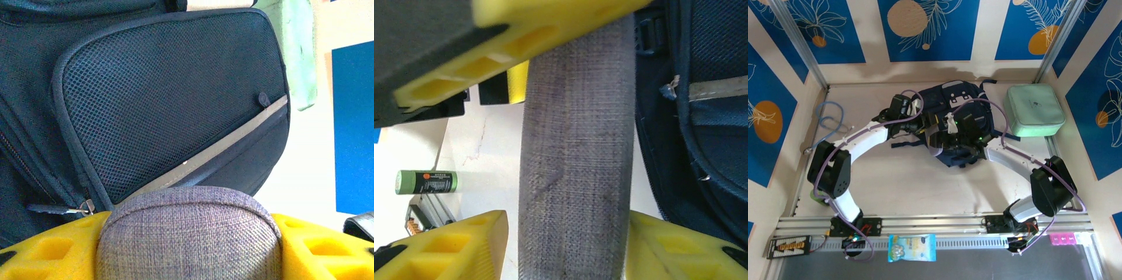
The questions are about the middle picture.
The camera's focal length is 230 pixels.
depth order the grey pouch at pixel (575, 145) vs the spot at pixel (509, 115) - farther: the spot at pixel (509, 115)
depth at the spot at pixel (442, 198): 558 millimeters
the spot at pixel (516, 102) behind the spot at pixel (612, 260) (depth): 52 millimeters
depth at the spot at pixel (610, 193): 65 millimeters
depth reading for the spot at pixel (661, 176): 148 millimeters
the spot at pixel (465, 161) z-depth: 494 millimeters
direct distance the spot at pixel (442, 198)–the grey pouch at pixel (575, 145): 589 millimeters
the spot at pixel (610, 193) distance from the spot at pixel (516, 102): 74 millimeters
